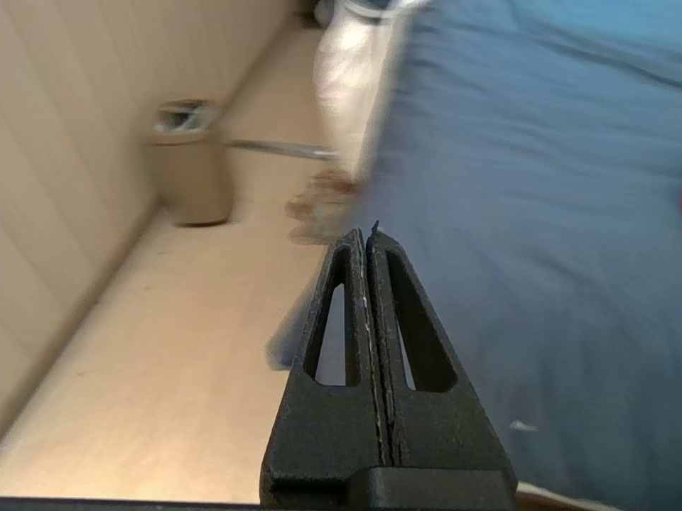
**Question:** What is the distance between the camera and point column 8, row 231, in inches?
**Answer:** It's about 37.9 in away.

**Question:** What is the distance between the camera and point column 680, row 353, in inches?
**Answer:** It's about 13.9 in away.

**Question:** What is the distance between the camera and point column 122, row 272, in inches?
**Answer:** It's about 50.4 in away.

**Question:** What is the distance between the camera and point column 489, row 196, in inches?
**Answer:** It's about 17.1 in away.

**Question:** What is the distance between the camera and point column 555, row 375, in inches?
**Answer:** It's about 14.7 in away.

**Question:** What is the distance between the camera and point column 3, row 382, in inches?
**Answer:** It's about 40.0 in away.

